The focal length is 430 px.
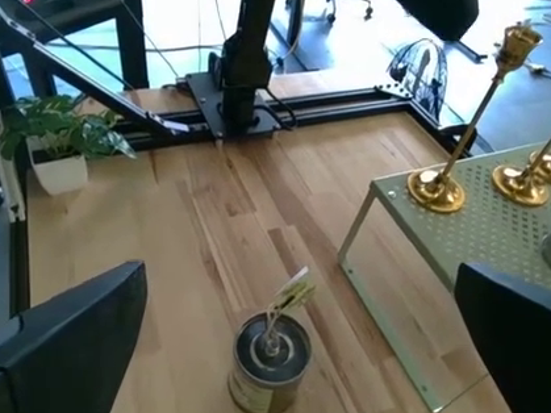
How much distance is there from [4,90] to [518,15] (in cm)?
438.2

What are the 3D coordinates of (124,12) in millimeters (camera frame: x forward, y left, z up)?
(1034, 372, 477)

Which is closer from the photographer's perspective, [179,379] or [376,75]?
[179,379]

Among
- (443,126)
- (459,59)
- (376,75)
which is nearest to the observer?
(443,126)

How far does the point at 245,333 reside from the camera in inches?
16.59

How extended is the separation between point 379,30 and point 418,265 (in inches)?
123.17

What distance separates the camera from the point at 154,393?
0.451 meters

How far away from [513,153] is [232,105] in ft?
1.446

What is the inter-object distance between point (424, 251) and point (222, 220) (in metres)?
0.301

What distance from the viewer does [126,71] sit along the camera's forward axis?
1158 millimetres

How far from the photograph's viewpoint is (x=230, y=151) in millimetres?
741

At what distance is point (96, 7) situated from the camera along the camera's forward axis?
3.128 feet

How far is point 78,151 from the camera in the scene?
592mm

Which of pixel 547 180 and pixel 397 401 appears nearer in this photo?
pixel 397 401

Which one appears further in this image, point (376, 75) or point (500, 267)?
point (376, 75)

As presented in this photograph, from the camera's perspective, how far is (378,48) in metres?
3.094

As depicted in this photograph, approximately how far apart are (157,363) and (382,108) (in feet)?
2.137

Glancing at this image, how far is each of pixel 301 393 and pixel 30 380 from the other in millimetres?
454

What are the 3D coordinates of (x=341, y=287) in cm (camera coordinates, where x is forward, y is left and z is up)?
(57.5, -8.8, -10.9)

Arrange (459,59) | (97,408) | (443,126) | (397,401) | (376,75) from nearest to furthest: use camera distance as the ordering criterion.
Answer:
(97,408), (397,401), (443,126), (376,75), (459,59)

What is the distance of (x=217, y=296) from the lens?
1.779 feet

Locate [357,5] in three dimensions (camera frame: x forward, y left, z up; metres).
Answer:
(3.606, -0.693, 1.706)

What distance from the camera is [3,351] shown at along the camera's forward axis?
0.200ft
